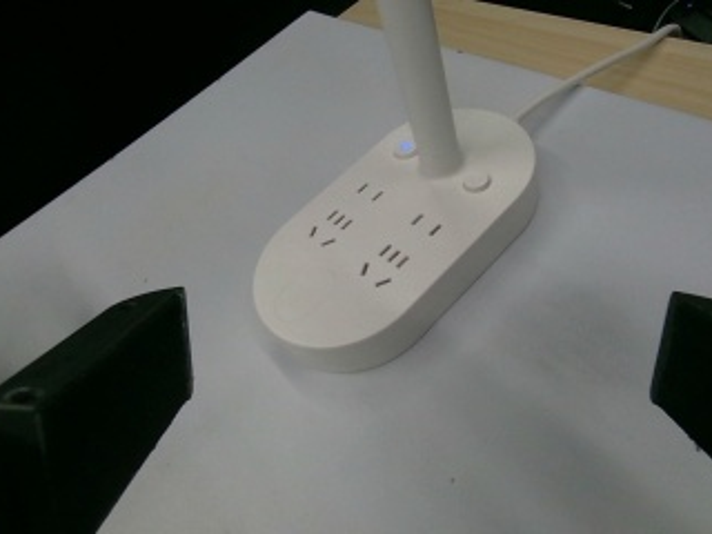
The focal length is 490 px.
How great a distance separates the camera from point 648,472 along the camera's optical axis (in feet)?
0.588

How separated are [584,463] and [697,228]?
0.130 meters

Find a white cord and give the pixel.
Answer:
(597, 70)

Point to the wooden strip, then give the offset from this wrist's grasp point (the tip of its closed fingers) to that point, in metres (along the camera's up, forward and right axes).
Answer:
(679, 67), offset (0.144, 0.211, 0.211)

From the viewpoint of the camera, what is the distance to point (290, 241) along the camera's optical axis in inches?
10.69

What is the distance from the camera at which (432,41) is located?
20.7 centimetres

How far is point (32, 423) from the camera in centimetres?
5.8

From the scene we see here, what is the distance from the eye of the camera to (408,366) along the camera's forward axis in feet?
0.781

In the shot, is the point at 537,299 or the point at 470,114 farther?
the point at 470,114

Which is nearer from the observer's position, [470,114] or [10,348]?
[470,114]

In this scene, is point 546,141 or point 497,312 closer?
point 497,312

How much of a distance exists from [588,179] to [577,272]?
6.5 centimetres

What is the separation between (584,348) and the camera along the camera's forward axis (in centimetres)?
21.4

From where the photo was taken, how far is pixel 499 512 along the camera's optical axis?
0.188 metres

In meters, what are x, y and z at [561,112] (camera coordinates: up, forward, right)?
(0.099, 0.305, 0.132)

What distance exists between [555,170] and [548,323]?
10.3cm

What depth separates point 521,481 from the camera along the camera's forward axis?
0.192 metres

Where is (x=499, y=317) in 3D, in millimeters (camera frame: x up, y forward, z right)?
(-25, 237, 71)

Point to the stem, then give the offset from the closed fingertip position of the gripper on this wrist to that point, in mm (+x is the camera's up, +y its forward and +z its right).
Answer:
[423, 85], offset (89, 107, 19)

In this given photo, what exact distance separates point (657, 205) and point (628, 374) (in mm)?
97
